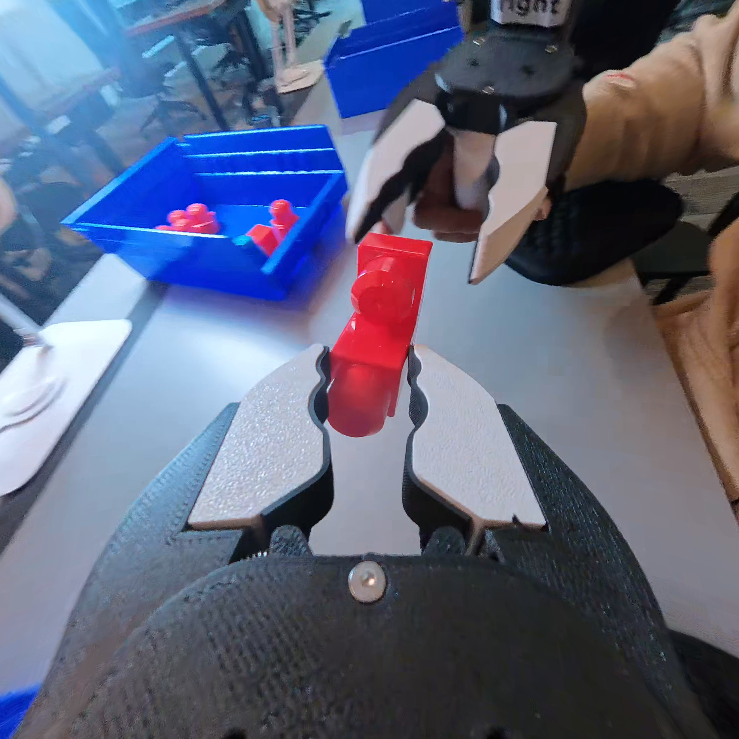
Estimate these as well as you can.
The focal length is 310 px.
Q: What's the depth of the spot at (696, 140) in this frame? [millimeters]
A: approx. 288 mm
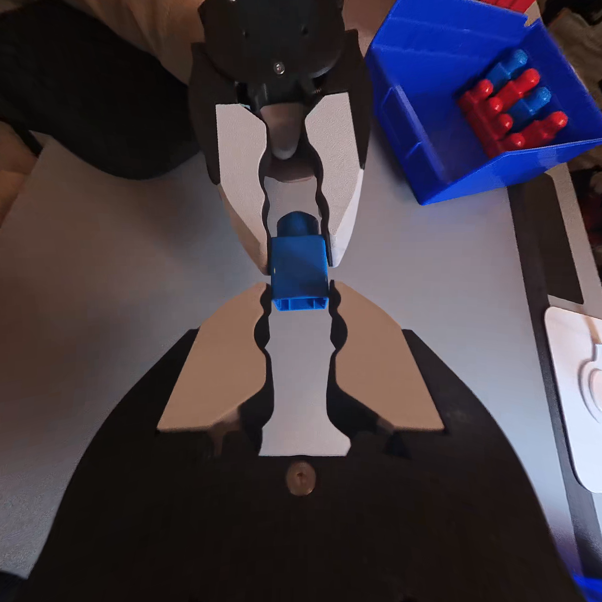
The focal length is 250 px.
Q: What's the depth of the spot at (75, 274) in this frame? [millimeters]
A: approx. 186 mm
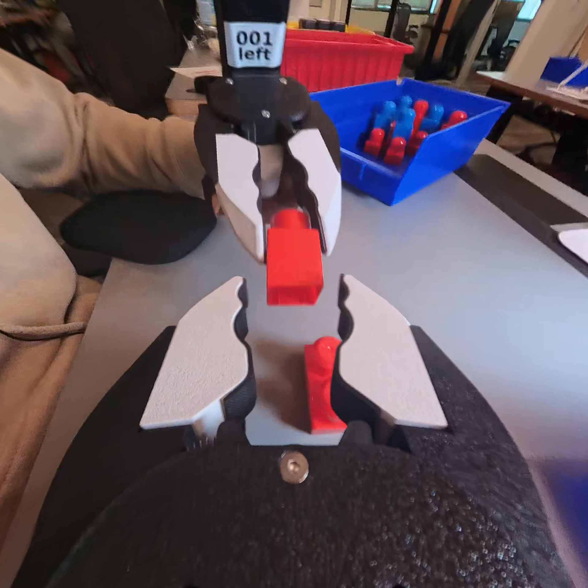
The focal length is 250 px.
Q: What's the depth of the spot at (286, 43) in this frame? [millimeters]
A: approx. 597 mm
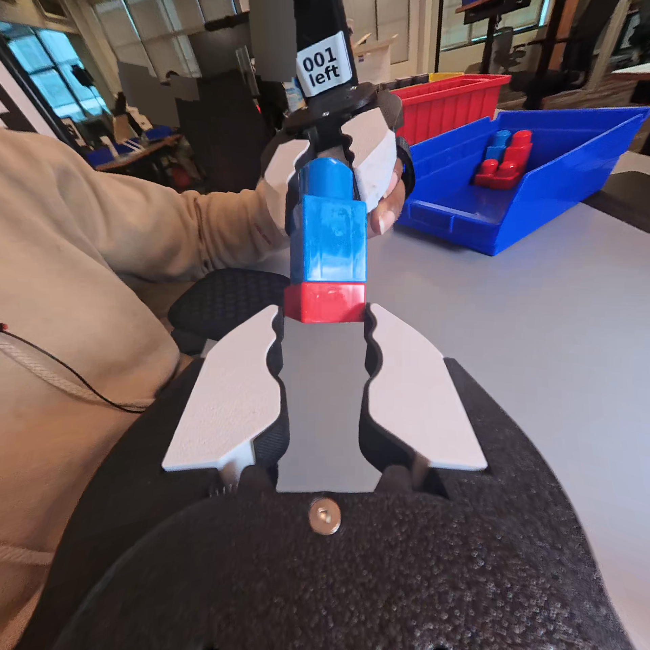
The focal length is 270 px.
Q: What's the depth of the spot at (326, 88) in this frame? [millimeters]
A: approx. 215 mm
